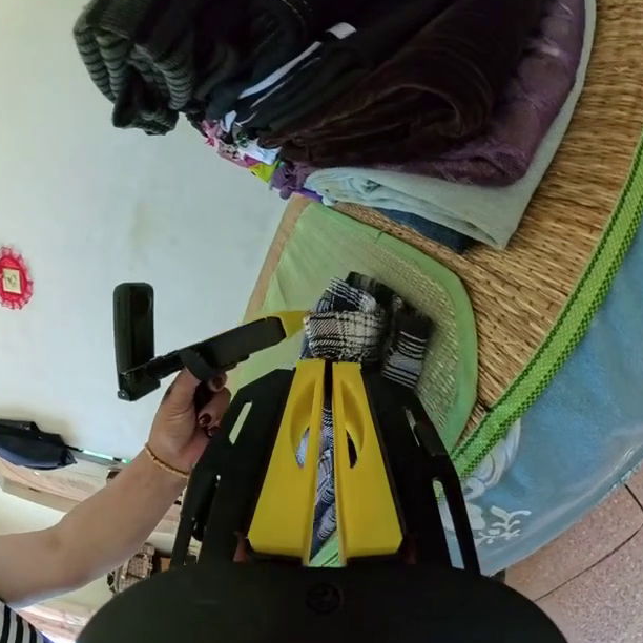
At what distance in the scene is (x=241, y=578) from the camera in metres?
0.039

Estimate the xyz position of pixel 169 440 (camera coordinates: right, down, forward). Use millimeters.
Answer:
(-151, 112, 252)

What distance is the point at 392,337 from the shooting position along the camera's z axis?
208mm

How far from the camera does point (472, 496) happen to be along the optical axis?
5.92 inches

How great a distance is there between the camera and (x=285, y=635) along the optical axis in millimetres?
30

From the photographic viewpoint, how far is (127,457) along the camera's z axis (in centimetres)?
150.3

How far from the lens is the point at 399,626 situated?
0.103 feet

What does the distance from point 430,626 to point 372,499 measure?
3.3cm

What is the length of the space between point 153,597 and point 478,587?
0.063 metres

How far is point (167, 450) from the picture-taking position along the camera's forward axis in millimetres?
255

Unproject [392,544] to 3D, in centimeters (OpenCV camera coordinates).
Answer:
(1.6, 4.8, 5.2)

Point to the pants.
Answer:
[363, 326]

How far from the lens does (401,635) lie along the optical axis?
0.030m
